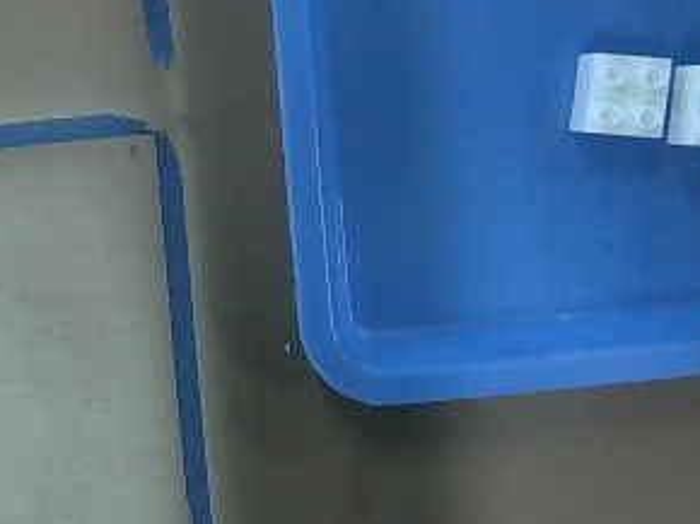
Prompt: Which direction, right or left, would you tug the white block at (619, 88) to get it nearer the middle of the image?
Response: left

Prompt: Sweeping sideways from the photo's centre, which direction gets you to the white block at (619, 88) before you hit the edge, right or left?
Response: right

